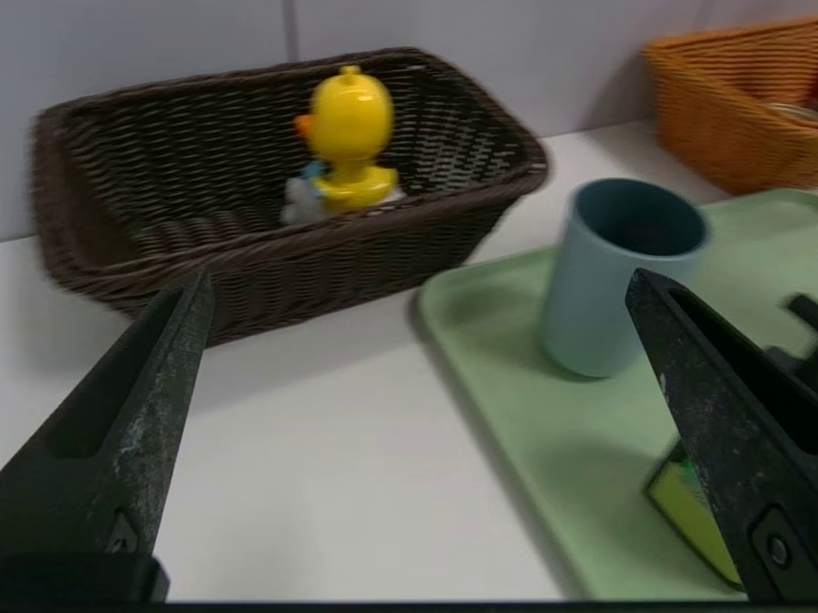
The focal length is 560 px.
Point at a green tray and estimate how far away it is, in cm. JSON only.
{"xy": [579, 435], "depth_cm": 31.2}
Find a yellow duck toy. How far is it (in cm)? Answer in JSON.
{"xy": [343, 183], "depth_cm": 37.7}
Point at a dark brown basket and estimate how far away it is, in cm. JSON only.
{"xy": [166, 157], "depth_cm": 41.2}
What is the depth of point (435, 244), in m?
0.349
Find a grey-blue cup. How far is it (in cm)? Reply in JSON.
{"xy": [637, 228], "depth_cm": 32.1}
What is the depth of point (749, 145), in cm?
45.0
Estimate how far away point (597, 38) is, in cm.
50.4
